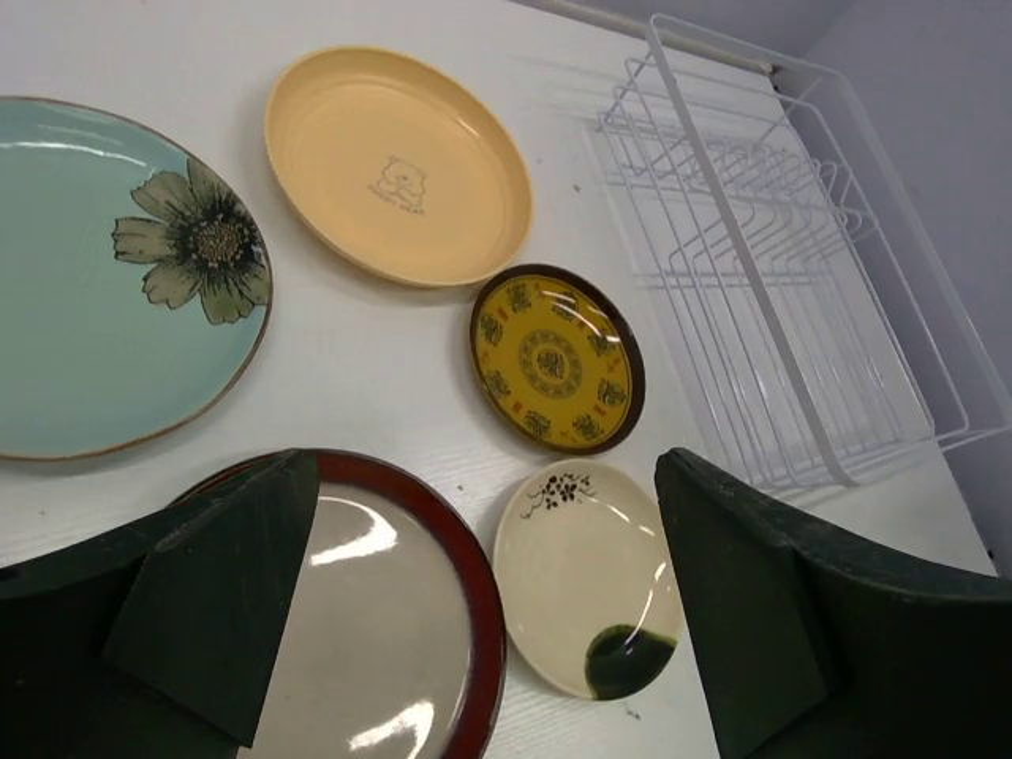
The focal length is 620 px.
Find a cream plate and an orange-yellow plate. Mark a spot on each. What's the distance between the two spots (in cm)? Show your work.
Cream plate: pixel (592, 601), depth ≈ 40.5 cm
Orange-yellow plate: pixel (391, 162), depth ≈ 45.6 cm
Offset across the image ≈ 33.8 cm
Depth offset = 45.6 − 40.5 = 5.1 cm
Straight-line distance = √(offset across the image² + depth offset²) = √(33.8² + 5.1²) = 34.2 cm
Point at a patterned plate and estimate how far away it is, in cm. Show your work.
Pixel: (557, 359)
Edges: (500, 274), (614, 445)
Size in the image = √((614 − 500)² + (445 − 274)²) = 206 px
Physical size ≈ 15.0 cm
Distance = focal length × physical size / size in the image = 620 × 15.0 / 206 = 45.1 cm
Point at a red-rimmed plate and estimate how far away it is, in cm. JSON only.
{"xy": [391, 657], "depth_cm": 33.4}
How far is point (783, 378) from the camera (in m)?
0.600
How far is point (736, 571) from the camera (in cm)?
9.9
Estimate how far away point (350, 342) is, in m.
0.390
